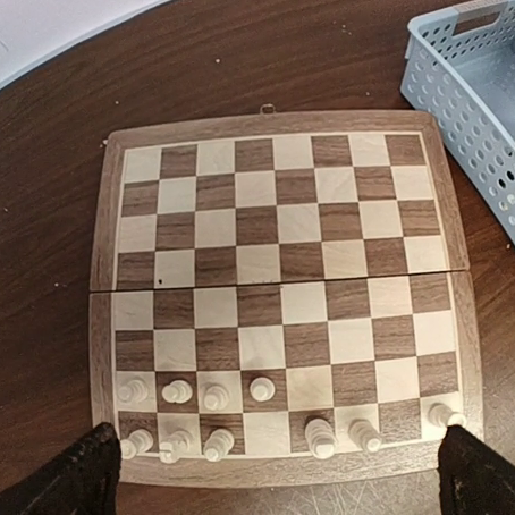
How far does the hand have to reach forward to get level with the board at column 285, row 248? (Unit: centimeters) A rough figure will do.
Around 19 cm forward.
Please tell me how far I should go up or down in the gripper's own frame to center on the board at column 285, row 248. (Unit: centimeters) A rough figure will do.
Move the gripper 2 cm down.
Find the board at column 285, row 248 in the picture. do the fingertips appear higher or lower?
The fingertips are lower in the picture.
